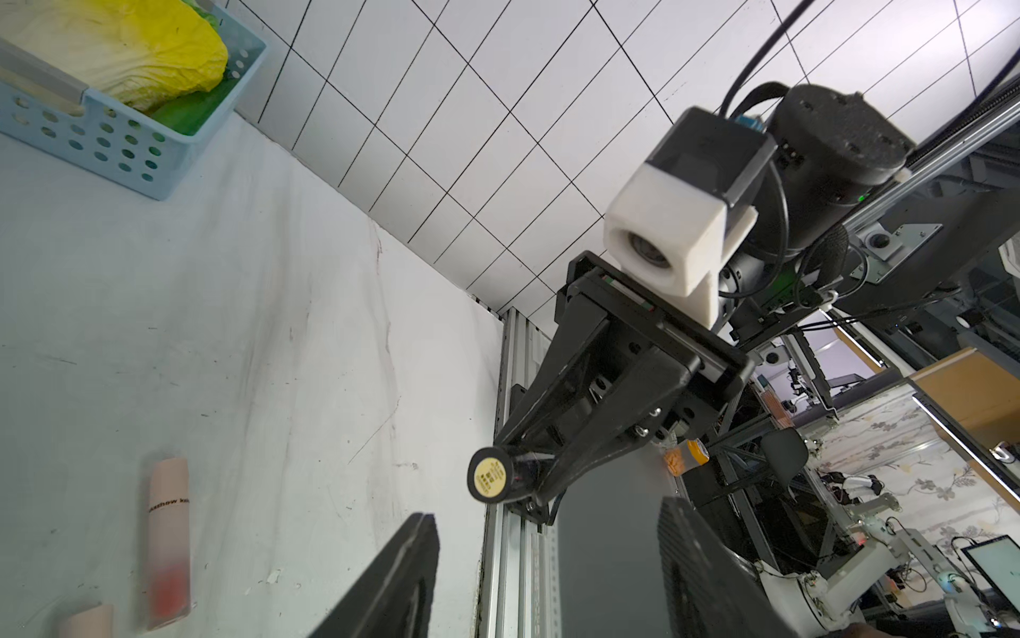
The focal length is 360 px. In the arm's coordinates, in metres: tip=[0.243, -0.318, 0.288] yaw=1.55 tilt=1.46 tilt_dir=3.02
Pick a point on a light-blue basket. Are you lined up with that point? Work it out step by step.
Light-blue basket: pixel (111, 140)
Where the gripper would land if lowered vertically: below the image
Offset right in the image ≈ -0.277 m
Offset up in the image ≈ 0.272 m
Image right, in the arm's axes = (cos(yaw), sin(yaw)) = (cos(1.55), sin(1.55)) = (0.021, 1.000)
Image up, in the arm's axes = (-sin(yaw), cos(yaw)) = (-1.000, 0.021)
Move = offset right × image right + offset up × image up = -0.277 × (0.021, 1.000) + 0.272 × (-1.000, 0.021) = (-0.278, -0.271) m
Goal = tip + move = (0.243, -0.318) + (-0.278, -0.271) = (-0.035, -0.589) m
Length of the move = √((-0.278)² + (-0.271)²) = 0.388 m
Lined up (within 0.02 m)? 0.388 ≥ 0.02, so no
